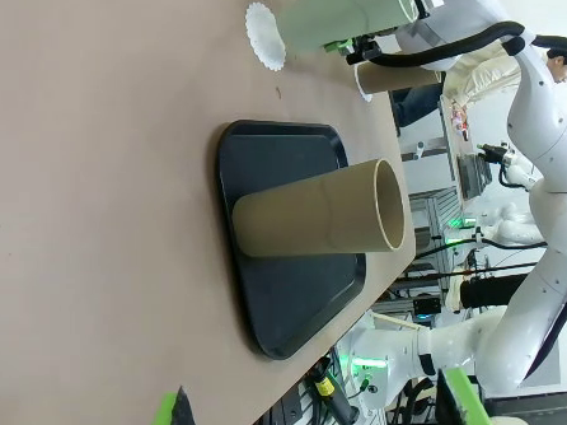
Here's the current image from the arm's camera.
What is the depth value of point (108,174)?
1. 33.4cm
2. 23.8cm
1
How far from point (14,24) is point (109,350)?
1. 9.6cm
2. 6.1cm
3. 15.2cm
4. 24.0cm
4
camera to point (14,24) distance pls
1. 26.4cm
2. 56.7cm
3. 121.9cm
1
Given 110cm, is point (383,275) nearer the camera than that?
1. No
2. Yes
2
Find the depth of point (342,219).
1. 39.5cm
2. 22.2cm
1
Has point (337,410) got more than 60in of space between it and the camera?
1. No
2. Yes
1
